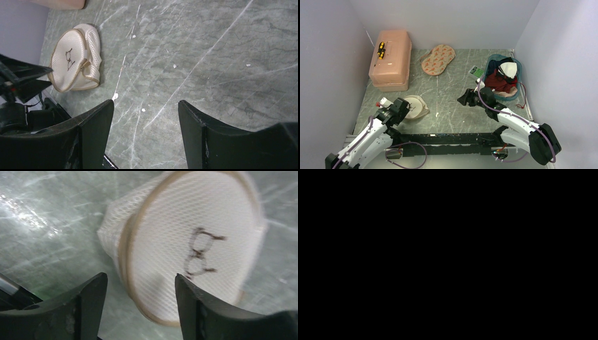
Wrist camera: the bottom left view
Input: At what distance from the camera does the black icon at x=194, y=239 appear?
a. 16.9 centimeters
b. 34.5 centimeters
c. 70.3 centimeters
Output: a
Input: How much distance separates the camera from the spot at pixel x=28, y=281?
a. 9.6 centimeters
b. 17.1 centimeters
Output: b
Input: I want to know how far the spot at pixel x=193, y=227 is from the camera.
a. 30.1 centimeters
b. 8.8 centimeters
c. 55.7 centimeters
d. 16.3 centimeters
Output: d
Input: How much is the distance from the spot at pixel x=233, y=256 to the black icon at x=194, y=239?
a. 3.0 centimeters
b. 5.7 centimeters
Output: b
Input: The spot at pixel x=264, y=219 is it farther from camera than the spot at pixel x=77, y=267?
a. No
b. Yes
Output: b
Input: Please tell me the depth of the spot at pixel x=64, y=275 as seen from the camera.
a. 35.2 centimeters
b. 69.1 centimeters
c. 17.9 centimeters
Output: c
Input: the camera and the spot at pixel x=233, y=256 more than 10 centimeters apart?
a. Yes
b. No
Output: a
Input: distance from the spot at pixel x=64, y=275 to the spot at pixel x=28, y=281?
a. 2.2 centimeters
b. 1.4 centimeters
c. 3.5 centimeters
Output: c
